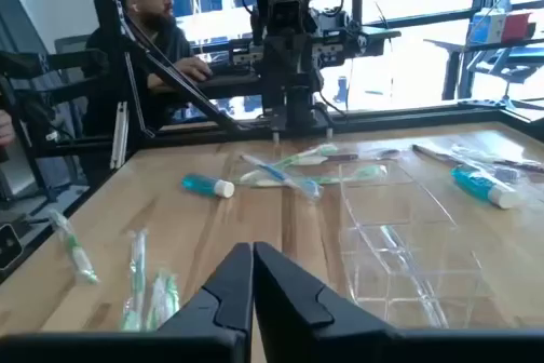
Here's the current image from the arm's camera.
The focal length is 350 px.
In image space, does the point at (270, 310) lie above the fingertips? no
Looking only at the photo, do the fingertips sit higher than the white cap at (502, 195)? no
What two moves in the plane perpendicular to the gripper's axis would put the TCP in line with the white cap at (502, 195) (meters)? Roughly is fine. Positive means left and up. -0.31, -0.08
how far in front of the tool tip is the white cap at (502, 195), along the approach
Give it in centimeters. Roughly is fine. 27
